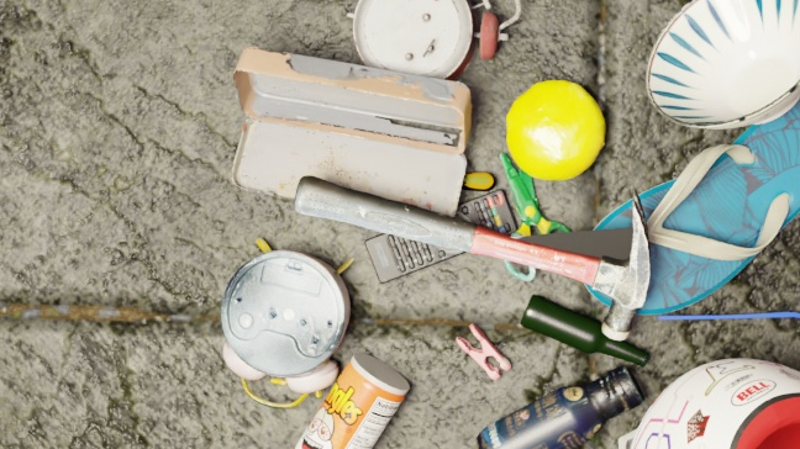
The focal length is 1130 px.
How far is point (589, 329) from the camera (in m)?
1.05
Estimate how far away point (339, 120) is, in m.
0.98
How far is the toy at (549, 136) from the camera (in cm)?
105.1
